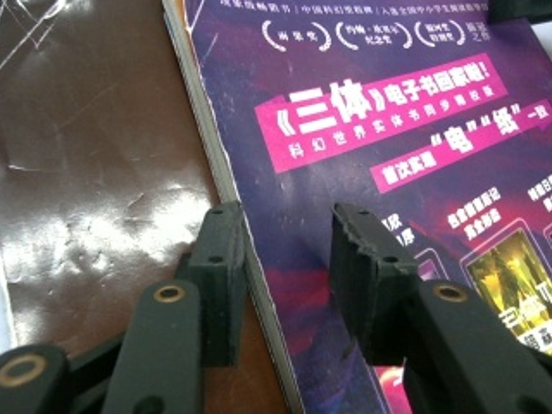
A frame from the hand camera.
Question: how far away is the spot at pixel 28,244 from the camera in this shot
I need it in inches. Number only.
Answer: 3.6

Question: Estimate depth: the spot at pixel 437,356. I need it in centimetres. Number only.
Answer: 5.7

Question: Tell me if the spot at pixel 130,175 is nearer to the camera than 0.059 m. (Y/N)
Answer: N

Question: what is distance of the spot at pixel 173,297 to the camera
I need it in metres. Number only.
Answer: 0.066

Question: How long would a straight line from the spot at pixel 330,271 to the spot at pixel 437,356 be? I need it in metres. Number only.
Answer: 0.041

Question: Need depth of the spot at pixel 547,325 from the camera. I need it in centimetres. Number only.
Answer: 13.3

